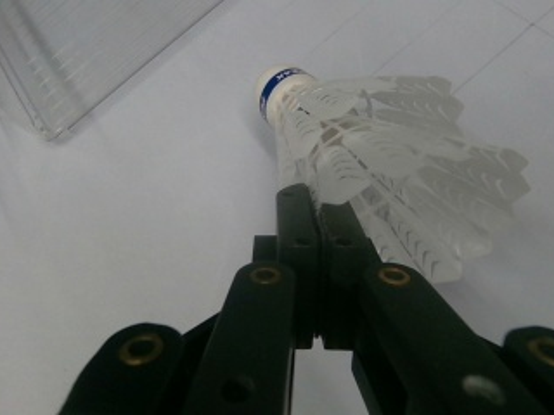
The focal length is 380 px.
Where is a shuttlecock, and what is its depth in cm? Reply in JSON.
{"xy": [371, 146], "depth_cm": 11.4}
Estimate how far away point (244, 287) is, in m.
0.071
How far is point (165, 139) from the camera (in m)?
0.183
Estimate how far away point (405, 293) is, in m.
0.068
